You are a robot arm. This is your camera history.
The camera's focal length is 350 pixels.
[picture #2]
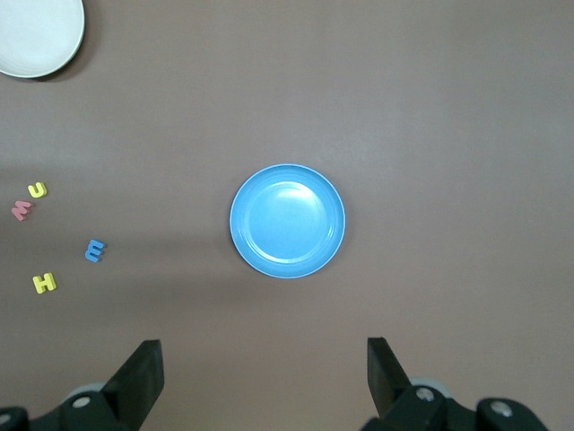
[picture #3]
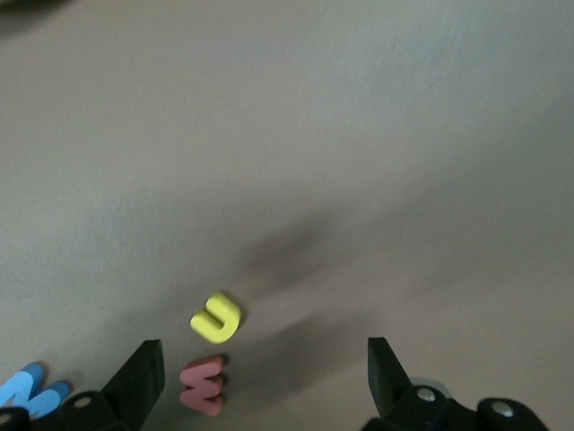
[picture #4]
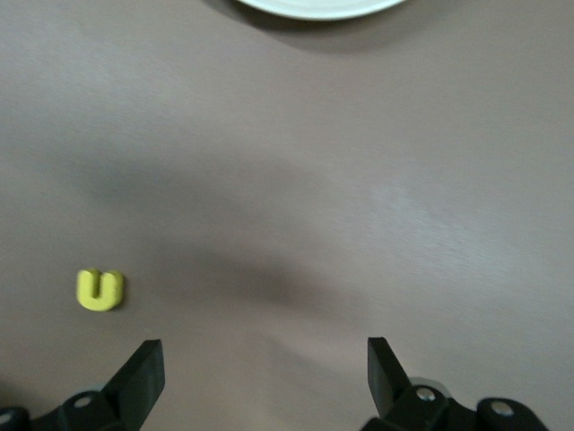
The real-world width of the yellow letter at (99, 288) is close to 3 centimetres.
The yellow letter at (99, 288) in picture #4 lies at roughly 21 centimetres from the camera.
